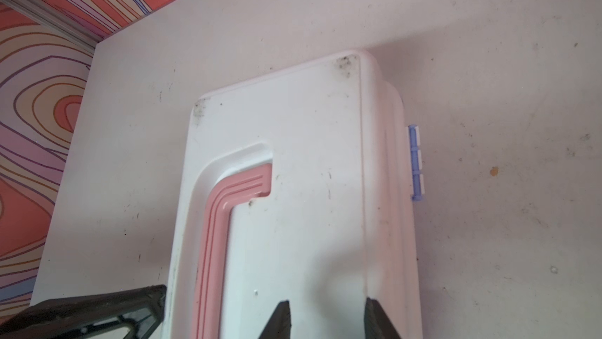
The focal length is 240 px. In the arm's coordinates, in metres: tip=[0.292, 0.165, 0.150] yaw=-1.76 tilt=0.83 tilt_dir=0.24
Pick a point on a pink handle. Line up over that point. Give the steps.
Pink handle: at (249, 184)
Going straight down, the gripper lands at: (331, 308)
Gap right in the image ≈ -0.052 m
Gap up in the image ≈ 0.057 m
Image right, in the arm's axes = (cos(yaw), sin(yaw)) = (cos(-1.76), sin(-1.76)) = (-0.188, -0.982)
Image up, in the arm's axes = (-sin(yaw), cos(yaw)) = (0.982, -0.188)
Move = gap right × image right + gap up × image up = -0.052 × (-0.188, -0.982) + 0.057 × (0.982, -0.188) = (0.066, 0.040) m
Goal = tip + move = (0.292, 0.165) + (0.066, 0.040) = (0.358, 0.205) m
Length of the move = √(0.066² + 0.040²) = 0.077 m
Lined up before the move (within 0.02 m)? 0.077 ≥ 0.02, so no
